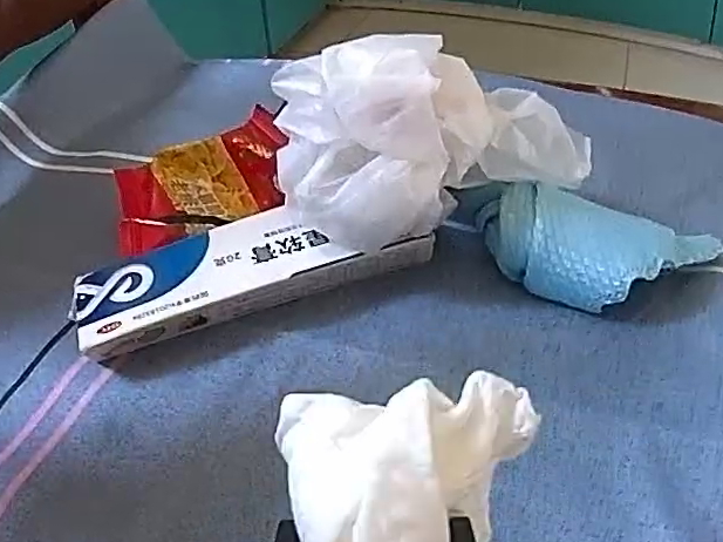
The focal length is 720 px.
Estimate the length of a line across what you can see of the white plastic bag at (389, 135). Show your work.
True size ≈ 9.0 cm
Edges: (277, 171), (530, 91)
Apparent size = √((530 − 277)² + (171 − 91)²) = 265 px
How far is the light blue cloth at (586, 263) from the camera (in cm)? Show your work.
True size ≈ 3.7 cm
Edges: (573, 308), (604, 207)
Apparent size = √((604 − 573)² + (308 − 207)²) = 106 px
Distance from the camera = focal length × true size ÷ apparent size = 720 × 3.7 ÷ 106 = 25.1 cm
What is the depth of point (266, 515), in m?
0.206
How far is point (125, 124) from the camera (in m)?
0.386
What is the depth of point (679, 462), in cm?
20.2
